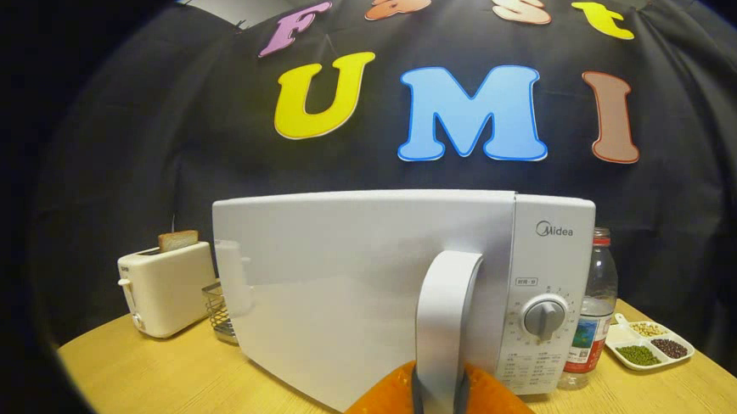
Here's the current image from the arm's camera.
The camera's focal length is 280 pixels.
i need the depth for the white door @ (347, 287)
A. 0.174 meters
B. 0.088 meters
A.
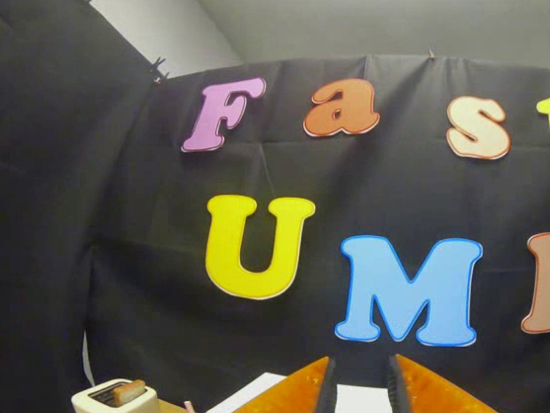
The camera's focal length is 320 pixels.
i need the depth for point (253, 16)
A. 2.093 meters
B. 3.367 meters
A.
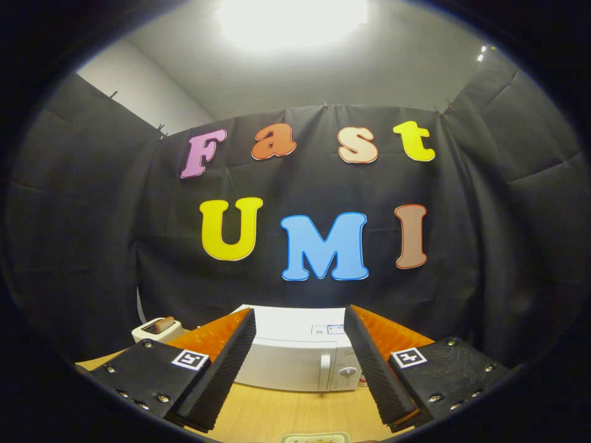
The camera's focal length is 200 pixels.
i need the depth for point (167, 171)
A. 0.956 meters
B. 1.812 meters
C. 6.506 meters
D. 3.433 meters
A.
